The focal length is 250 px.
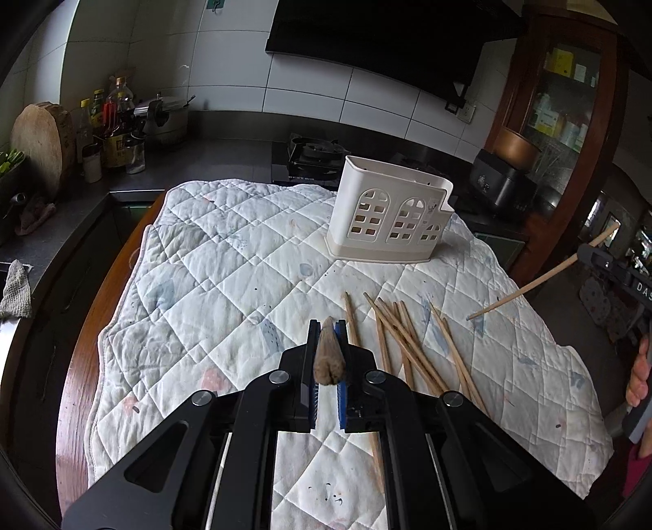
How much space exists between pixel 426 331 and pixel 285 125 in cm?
94.5

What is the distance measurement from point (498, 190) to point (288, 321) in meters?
1.015

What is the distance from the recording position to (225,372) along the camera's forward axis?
0.698 feet

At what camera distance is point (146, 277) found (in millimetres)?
269

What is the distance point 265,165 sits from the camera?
694 mm

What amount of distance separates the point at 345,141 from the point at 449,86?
57.7cm

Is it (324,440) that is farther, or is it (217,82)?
(217,82)

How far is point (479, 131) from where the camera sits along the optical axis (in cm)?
106.9

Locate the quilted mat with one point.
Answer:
[211, 286]

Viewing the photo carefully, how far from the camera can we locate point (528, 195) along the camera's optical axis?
0.804 metres

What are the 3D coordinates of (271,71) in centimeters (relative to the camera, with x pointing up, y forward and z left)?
(76.2, 76.1, 22.7)

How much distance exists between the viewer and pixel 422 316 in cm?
33.0

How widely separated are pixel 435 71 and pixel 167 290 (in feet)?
3.964

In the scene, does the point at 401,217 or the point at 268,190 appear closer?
the point at 401,217

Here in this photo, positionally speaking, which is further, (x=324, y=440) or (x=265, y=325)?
(x=265, y=325)

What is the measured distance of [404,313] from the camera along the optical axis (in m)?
0.324

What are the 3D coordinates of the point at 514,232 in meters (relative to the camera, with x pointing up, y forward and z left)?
(0.136, 0.860, -0.798)

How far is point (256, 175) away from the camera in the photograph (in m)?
0.628
